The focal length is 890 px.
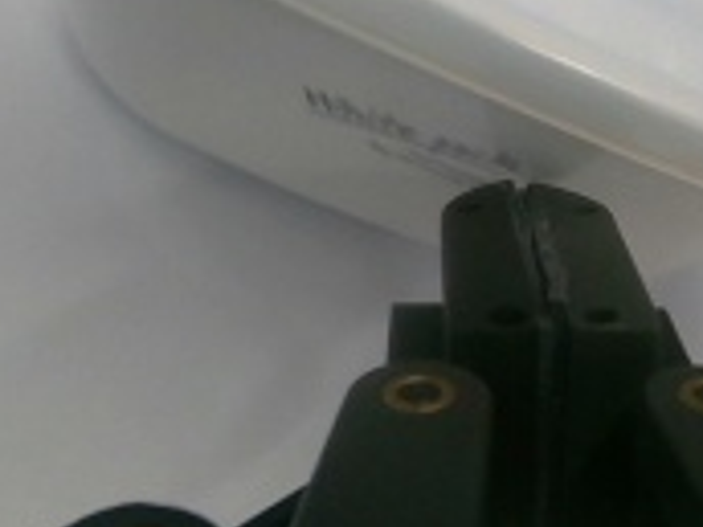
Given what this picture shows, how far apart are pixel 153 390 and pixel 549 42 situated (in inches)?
3.32

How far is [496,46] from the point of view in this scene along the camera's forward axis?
105 millimetres

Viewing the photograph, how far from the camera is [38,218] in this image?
0.150 meters

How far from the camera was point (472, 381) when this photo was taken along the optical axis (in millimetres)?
80

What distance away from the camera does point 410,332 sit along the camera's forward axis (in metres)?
0.095

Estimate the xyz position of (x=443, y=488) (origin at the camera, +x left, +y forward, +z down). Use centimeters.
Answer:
(-0.7, 6.6, 1.7)

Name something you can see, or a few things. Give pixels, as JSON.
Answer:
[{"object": "white container", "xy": [267, 100]}]

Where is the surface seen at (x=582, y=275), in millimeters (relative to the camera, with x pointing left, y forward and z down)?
(-25, 94, 1)

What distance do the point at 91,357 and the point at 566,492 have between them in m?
0.087

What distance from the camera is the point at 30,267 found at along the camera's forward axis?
148mm

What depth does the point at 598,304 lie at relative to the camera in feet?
0.288

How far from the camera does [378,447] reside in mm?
72

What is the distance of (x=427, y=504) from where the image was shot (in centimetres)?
6.5
